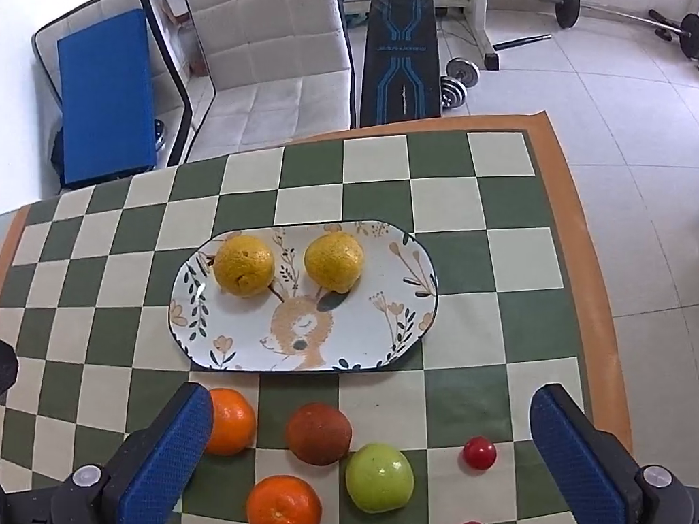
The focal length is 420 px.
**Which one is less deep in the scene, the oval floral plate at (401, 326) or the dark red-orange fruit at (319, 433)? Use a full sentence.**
Of the oval floral plate at (401, 326) and the dark red-orange fruit at (319, 433), the shallower in depth is the dark red-orange fruit.

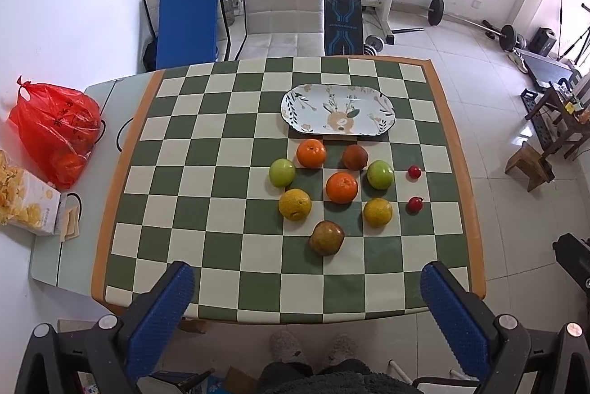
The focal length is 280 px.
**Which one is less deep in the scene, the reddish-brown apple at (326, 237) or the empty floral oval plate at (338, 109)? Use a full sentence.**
Of the reddish-brown apple at (326, 237) and the empty floral oval plate at (338, 109), the shallower in depth is the reddish-brown apple.

